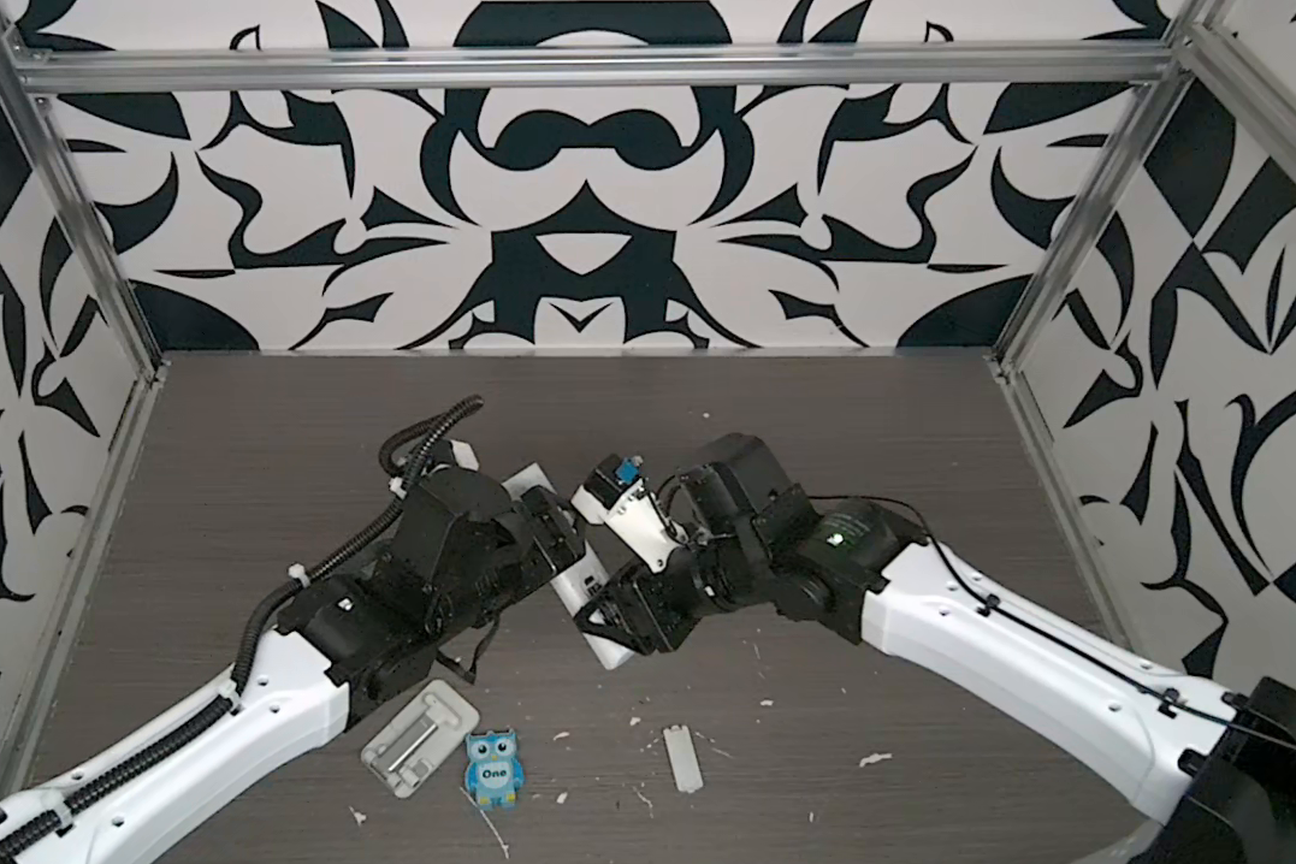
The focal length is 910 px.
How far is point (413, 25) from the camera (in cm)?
93.6
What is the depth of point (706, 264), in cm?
116.3
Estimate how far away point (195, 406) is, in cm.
124.1
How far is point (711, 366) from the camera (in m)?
1.272
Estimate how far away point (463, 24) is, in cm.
93.5
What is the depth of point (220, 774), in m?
0.486
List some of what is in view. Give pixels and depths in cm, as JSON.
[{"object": "blue owl toy", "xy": [495, 771], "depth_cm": 85.7}, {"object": "aluminium frame top bar", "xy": [29, 66], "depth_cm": 93.6}, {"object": "white battery cover", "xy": [419, 739], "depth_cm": 87.7}]
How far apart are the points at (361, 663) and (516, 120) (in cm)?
69.7
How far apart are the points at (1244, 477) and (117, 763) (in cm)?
97.9
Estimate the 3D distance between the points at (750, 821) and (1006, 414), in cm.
67.4
